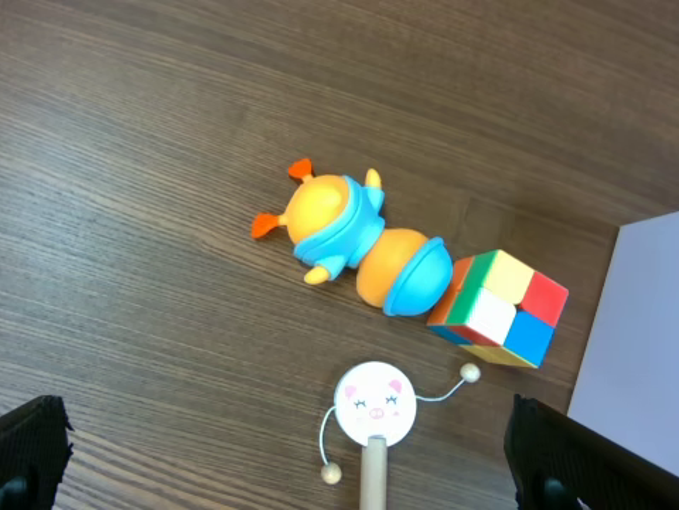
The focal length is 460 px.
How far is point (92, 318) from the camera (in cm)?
26.9
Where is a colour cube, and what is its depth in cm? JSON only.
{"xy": [494, 316], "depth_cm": 25.3}
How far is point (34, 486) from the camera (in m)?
0.084
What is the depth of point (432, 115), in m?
0.324
